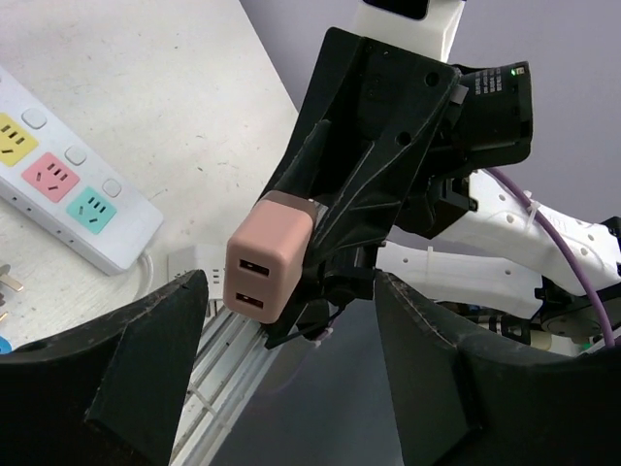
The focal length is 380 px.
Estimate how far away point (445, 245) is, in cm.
74.0
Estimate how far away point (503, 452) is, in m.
0.061
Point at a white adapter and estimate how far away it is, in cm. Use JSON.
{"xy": [206, 257], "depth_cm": 40.2}
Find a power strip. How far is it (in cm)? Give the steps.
Location: (54, 179)
Opposite edges: (23, 213), (85, 145)
Span in the image = √((85 - 23)² + (213 - 145)²) = 92 px
True span ≈ 8.1 cm
Distance = focal length · true span / span in the image = 380 · 8.1 / 92 = 33.5 cm
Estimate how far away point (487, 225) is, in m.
0.349
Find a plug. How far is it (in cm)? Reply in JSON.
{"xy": [266, 249], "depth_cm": 14.4}
